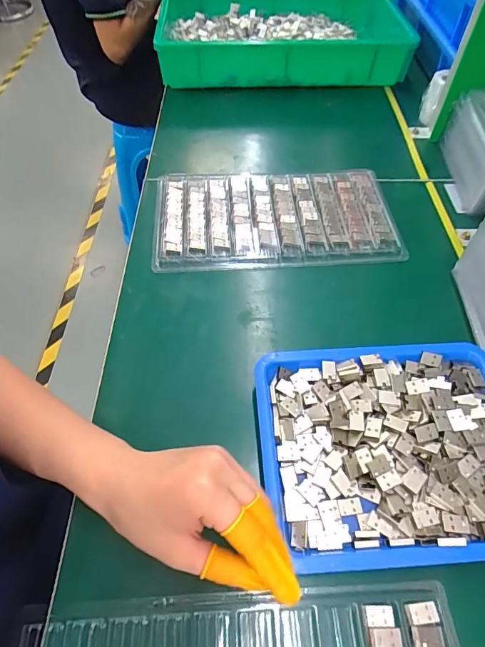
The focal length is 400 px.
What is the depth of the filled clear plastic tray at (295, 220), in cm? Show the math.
Endpoints: (154, 227), (393, 220)
Real span ≈ 30.2 cm
Apparent span = √((393 - 154)² + (227 - 220)²) = 239 px
Distance = focal length × real span / apparent span = 400 × 30.2 / 239 = 50.5 cm
